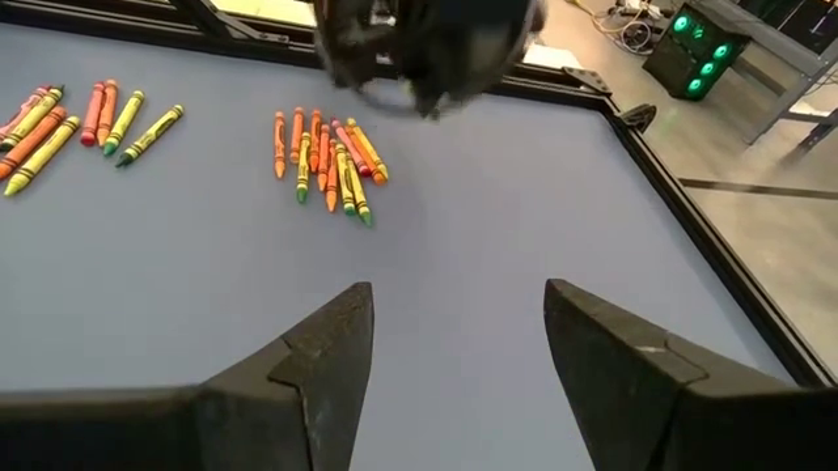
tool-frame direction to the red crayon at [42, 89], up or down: up
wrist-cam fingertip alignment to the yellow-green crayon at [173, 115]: left: 23.1 cm, up: 2.0 cm
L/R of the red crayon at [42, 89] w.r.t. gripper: left
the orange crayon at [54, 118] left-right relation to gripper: left
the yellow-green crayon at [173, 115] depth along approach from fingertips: 29.7 cm
